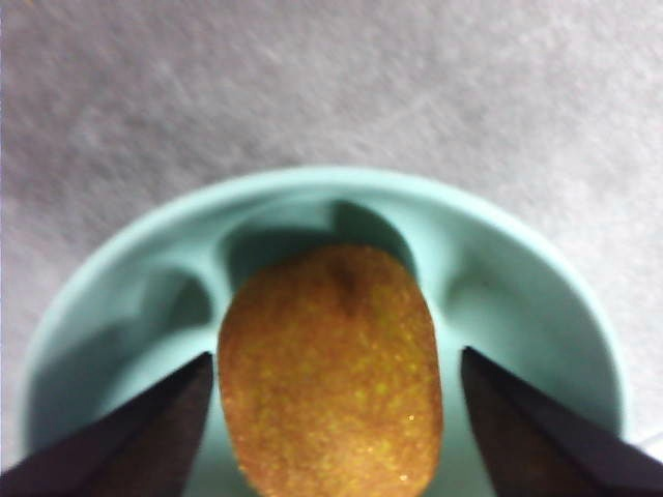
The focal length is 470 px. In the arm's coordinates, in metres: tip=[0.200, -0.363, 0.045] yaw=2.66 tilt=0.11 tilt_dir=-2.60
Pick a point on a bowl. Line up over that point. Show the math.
Bowl: at (517, 270)
Going straight down, the gripper lands at: (343, 362)
Gap right in the image ≈ 0.047 m
Gap up in the image ≈ 0.022 m
Image right, in the arm's axes = (cos(yaw), sin(yaw)) = (cos(2.66), sin(2.66)) = (-0.886, 0.463)
Image up, in the arm's axes = (-sin(yaw), cos(yaw)) = (-0.463, -0.886)
Move = gap right * image right + gap up * image up = 0.047 * (-0.886, 0.463) + 0.022 * (-0.463, -0.886) = (-0.052, 0.002) m
New position = tip + move = (0.200, -0.363) + (-0.052, 0.002) = (0.148, -0.361) m
Length of the move = sqrt((-0.052)^2 + 0.002^2) = 0.052 m
Already lined up (within 0.02 m)? 0.052 >= 0.02, so no
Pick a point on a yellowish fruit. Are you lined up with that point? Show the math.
Yellowish fruit: at (332, 361)
Going straight down, the gripper lands at: (343, 362)
Gap right in the image ≈ -0.004 m
Gap up in the image ≈ 0.014 m
Image right, in the arm's axes = (cos(yaw), sin(yaw)) = (cos(2.66), sin(2.66)) = (-0.886, 0.463)
Image up, in the arm's axes = (-sin(yaw), cos(yaw)) = (-0.463, -0.886)
Move = gap right * image right + gap up * image up = -0.004 * (-0.886, 0.463) + 0.014 * (-0.463, -0.886) = (-0.003, -0.014) m
New position = tip + move = (0.200, -0.363) + (-0.003, -0.014) = (0.197, -0.377) m
Length of the move = sqrt((-0.003)^2 + (-0.014)^2) = 0.014 m
Lined up (within 0.02 m)? 0.014 < 0.02, so yes
